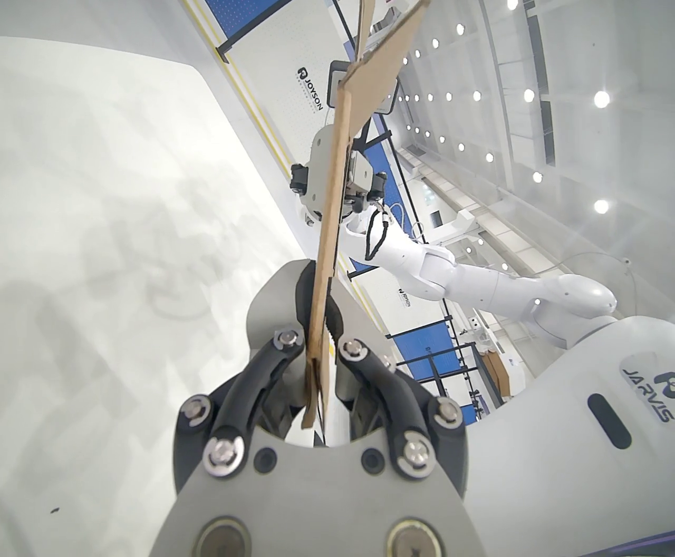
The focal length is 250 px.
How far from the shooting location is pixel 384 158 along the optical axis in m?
2.71

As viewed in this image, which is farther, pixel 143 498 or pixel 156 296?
pixel 156 296

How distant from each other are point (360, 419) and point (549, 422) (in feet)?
1.39

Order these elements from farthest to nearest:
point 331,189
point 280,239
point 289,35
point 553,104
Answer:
point 553,104
point 289,35
point 280,239
point 331,189

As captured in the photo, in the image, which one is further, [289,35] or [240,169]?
[289,35]

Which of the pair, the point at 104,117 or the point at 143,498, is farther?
the point at 104,117

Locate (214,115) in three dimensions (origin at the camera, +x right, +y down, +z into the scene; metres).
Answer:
(-0.212, -0.329, 0.482)

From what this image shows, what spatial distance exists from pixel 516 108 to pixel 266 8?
3855 mm

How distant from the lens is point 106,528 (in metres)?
0.14

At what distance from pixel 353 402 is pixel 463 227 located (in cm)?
635.3

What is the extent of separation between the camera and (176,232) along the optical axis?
29.8 centimetres

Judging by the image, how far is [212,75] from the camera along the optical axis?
80.11 inches

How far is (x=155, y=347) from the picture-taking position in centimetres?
22.6

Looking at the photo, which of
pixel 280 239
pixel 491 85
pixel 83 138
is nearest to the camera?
pixel 83 138

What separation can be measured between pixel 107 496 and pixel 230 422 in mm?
182

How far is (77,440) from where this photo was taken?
0.15 meters

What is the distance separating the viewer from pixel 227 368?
300 millimetres

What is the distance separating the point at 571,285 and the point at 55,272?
2.342 feet

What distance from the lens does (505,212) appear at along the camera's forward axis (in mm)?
4856

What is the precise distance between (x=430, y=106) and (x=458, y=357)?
5.40 meters

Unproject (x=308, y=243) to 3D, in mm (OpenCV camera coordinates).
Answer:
(-149, -432, 2751)

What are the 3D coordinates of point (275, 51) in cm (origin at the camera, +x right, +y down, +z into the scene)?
(-45.7, -223.7, 232.0)

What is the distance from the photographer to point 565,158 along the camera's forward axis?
330.3 cm
